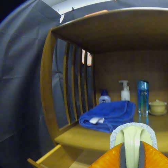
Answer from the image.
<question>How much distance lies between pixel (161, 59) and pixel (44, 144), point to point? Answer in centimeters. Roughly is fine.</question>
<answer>roughly 117 cm</answer>
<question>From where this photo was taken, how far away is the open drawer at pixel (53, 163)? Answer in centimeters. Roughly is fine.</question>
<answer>That's 24 cm.</answer>
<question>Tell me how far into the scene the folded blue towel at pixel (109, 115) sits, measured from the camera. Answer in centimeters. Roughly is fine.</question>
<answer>That's 35 cm.</answer>
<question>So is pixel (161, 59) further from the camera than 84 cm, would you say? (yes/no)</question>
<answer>No</answer>
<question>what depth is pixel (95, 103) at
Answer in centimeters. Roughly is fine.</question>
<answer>Approximately 61 cm.</answer>
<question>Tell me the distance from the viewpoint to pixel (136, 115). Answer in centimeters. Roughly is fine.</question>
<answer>45 cm, roughly.</answer>
